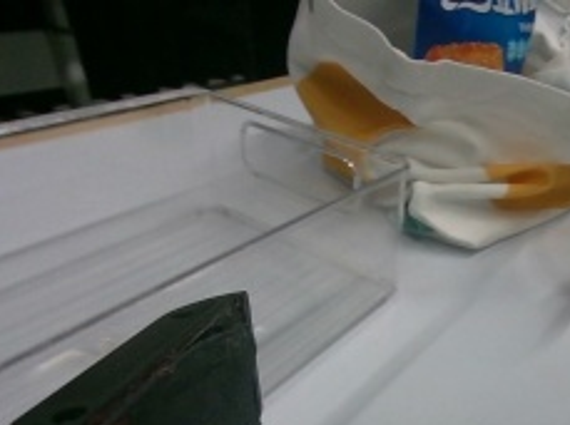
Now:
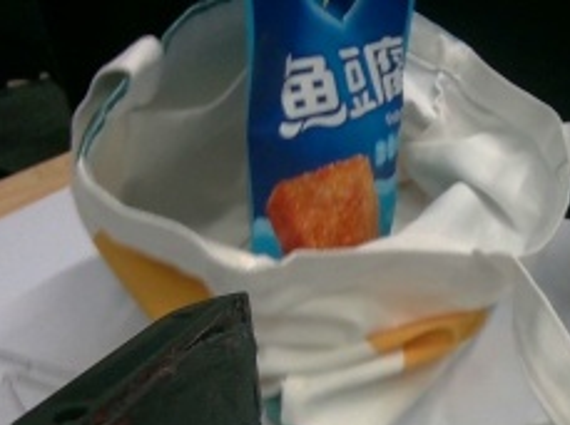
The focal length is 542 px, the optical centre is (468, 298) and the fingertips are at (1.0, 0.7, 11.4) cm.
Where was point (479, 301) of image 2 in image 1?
out of view
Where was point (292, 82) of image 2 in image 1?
out of view
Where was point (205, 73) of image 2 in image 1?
out of view
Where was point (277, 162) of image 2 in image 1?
[436, 28]
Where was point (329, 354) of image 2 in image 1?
[451, 170]
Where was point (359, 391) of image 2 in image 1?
[470, 207]
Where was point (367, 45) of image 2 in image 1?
out of view
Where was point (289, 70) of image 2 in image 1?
out of view
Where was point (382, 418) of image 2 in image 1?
[484, 231]
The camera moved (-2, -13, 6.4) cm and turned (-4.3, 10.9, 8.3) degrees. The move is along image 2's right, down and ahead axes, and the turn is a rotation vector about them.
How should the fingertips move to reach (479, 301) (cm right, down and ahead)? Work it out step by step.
Match in image 1: out of view, so can't triangulate
Estimated depth ≈ 29.5 cm
Right of the camera = (x − centre x) × depth ÷ focal length = (479 − 468) × 29.5 ÷ 542 = 0.6 cm
Down from the camera = (y − centre y) × depth ÷ focal length = (301 − 298) × 29.5 ÷ 542 = 0.2 cm
From the fingertips = (right, down, depth) − fingertips = (0.6, 0.2, 29.5) − (1.0, 0.7, 11.4) = (-0.4, -0.5, 18.1) cm
Between the fingers? no
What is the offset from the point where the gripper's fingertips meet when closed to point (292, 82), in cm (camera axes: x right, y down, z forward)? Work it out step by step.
Match in image 1: out of view, so can't triangulate
Estimated depth ≈ 26.4 cm
Right of the camera = (x − centre x) × depth ÷ focal length = (292 − 468) × 26.4 ÷ 542 = -8.6 cm
Down from the camera = (y − centre y) × depth ÷ focal length = (82 − 298) × 26.4 ÷ 542 = -10.5 cm
From the fingertips = (right, down, depth) − fingertips = (-8.6, -10.5, 26.4) − (1.0, 0.7, 11.4) = (-9.6, -11.2, 15.0) cm
Between the fingers? no
